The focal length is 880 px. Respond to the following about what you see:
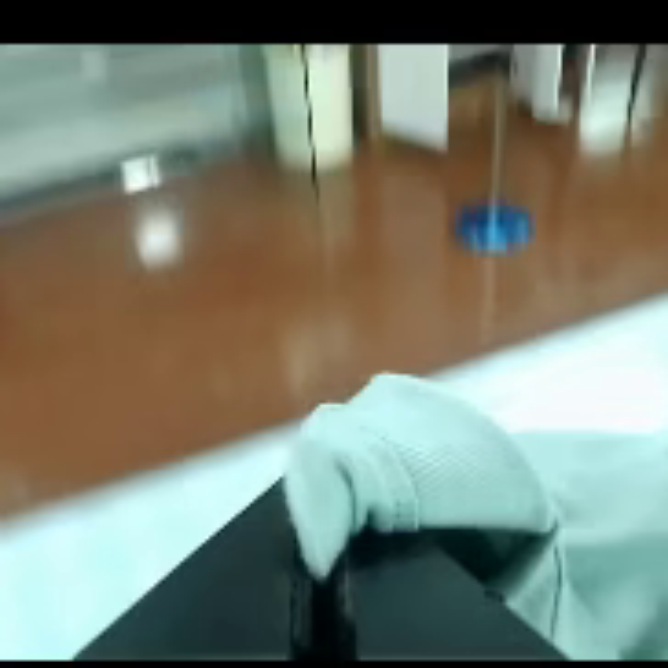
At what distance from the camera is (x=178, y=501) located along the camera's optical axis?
90.7 centimetres

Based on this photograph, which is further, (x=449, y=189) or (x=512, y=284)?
(x=449, y=189)

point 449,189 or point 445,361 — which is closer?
point 445,361

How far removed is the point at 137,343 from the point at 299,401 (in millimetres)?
237

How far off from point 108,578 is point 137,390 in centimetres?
25.6

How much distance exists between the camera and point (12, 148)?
1334 millimetres

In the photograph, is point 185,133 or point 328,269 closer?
point 328,269

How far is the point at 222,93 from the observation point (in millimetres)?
1420

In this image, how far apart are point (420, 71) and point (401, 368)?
1.870 feet

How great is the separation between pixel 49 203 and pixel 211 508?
680 mm

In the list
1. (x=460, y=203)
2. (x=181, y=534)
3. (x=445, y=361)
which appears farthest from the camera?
(x=460, y=203)

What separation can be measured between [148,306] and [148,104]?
0.40m

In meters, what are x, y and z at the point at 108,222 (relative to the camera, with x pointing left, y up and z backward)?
(0.335, 0.166, -1.316)

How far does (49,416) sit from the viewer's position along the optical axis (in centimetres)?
100.6

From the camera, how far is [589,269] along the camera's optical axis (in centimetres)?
115.6

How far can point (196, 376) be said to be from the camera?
104.3 centimetres

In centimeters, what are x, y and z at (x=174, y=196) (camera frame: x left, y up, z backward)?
(24.5, 21.1, -136.1)

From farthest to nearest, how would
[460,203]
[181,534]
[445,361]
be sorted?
[460,203], [445,361], [181,534]

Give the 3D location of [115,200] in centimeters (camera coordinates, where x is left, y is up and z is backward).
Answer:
(33.5, 20.6, -136.2)

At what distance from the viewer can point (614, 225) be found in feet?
4.03

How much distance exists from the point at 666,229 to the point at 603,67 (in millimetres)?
504

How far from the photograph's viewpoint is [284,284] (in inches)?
46.09

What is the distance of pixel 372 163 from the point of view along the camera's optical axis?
1.40 metres
